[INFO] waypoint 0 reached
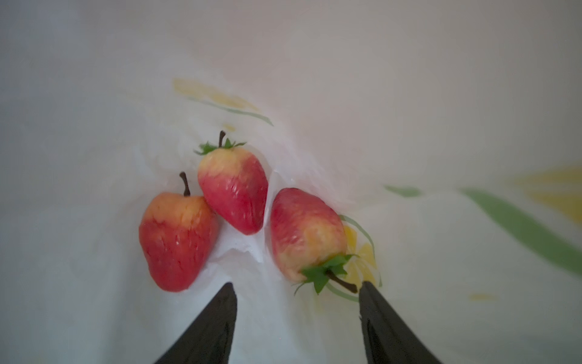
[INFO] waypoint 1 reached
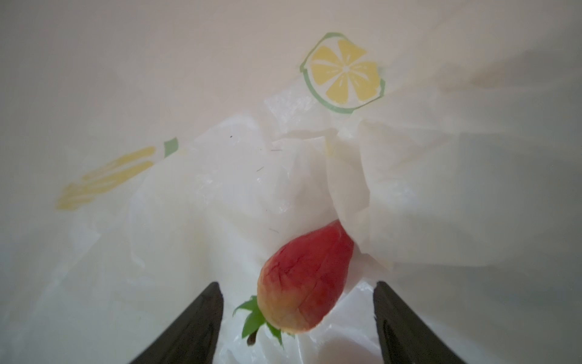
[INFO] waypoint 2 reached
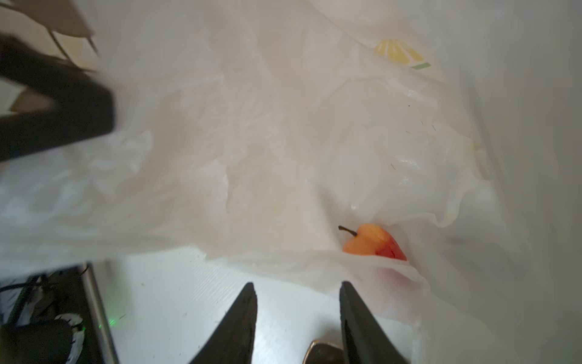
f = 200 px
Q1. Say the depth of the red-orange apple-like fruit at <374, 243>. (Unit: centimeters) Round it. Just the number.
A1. 21

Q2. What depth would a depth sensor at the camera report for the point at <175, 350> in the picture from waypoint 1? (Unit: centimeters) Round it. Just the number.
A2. 6

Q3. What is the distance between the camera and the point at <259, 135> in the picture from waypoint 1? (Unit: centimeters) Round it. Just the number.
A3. 21

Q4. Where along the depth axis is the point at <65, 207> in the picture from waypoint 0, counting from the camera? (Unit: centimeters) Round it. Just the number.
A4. 20

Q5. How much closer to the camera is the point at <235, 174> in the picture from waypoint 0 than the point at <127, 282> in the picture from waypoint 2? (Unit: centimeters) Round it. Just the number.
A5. 12

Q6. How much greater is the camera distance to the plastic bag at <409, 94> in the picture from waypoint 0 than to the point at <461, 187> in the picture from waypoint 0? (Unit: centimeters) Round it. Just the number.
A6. 5

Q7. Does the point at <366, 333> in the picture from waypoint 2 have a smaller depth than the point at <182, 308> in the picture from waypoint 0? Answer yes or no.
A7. Yes

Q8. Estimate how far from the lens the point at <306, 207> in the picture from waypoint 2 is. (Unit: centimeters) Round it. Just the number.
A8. 27

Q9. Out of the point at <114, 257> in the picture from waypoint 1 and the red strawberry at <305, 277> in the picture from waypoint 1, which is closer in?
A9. red strawberry at <305, 277> in the picture from waypoint 1

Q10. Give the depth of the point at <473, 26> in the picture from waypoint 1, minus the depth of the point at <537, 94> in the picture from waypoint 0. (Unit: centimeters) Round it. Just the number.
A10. -11

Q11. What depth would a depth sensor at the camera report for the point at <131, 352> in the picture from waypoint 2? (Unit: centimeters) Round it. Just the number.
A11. 25

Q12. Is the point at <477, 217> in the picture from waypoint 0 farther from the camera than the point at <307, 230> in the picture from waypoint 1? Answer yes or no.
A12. Yes

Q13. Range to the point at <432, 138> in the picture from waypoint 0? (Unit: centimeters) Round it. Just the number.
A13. 24

